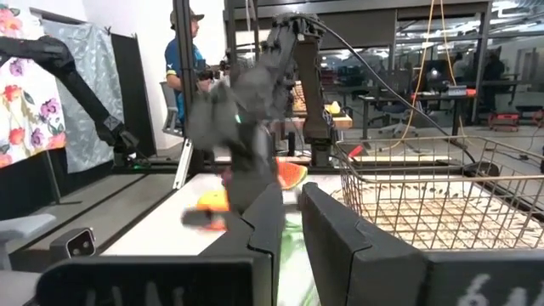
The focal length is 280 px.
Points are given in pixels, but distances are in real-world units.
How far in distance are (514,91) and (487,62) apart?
1.843 feet

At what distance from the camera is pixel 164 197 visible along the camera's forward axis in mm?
649

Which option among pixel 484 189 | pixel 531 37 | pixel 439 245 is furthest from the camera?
pixel 531 37

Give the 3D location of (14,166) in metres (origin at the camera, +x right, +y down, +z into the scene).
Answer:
(-2.358, 0.141, 2.514)

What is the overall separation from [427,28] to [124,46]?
14.081ft

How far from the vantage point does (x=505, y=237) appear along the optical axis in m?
0.415

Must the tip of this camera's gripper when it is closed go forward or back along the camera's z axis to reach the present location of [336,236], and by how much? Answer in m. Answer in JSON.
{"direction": "back", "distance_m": 0.042}

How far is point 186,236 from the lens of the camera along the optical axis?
0.473 meters

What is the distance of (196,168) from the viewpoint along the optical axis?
31.60 inches

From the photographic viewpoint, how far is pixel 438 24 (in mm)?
4041

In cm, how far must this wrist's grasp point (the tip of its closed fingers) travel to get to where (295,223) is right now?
40.1

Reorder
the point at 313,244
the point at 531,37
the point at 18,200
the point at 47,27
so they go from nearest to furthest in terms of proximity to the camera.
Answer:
the point at 313,244 < the point at 18,200 < the point at 47,27 < the point at 531,37

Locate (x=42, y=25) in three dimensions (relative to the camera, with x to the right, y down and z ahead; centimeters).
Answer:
(-243.8, -133.8, 290.9)

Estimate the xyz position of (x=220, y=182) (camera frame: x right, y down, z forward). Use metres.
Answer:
(-0.134, 0.083, 0.733)

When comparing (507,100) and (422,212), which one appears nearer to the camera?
(422,212)

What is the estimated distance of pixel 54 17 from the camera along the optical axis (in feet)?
10.285

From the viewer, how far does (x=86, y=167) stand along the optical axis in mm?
3232

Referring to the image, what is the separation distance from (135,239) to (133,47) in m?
3.947

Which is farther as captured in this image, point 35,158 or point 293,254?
point 35,158

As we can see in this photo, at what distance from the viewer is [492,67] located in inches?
157.23

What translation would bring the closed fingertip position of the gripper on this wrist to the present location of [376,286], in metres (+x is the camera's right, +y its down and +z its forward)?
(0.008, 0.005, -0.061)

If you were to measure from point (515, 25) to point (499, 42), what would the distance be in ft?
0.867

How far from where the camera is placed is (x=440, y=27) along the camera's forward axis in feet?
13.179

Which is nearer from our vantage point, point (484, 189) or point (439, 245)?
point (439, 245)

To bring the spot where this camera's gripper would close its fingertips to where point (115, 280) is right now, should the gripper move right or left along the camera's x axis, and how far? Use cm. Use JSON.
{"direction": "left", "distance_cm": 3.0}

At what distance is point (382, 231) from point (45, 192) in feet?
11.798

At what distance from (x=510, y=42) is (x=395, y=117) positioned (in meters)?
1.799
